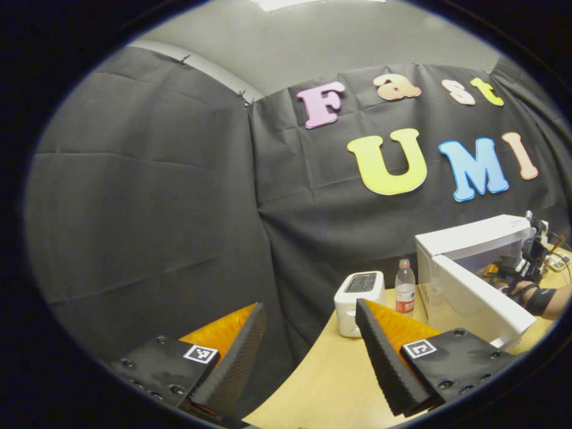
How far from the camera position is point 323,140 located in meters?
0.868

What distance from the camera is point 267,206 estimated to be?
0.961m

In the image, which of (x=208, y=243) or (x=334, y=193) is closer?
(x=208, y=243)

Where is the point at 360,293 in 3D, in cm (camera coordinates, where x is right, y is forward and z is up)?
(20.1, 45.9, -25.0)

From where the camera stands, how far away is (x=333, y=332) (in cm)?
50.3

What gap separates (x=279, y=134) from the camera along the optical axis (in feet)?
3.226

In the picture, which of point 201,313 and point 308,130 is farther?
point 308,130

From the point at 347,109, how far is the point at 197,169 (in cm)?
80.8

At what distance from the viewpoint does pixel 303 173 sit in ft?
2.924

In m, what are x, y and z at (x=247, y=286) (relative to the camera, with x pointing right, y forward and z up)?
(-0.163, 0.717, -0.329)

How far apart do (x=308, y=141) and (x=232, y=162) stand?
39.7 centimetres

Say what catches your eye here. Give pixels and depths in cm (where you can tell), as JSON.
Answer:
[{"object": "wooden table", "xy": [330, 382]}, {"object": "white toaster", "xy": [357, 300]}, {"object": "red label", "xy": [404, 305], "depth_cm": 44.6}]

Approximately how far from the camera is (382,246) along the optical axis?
70.7 cm

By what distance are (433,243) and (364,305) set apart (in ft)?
1.645

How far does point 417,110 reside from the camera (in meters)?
0.650

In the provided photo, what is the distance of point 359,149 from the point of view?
77.7 centimetres

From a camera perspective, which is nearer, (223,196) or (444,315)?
(444,315)

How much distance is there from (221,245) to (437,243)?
73.9 centimetres
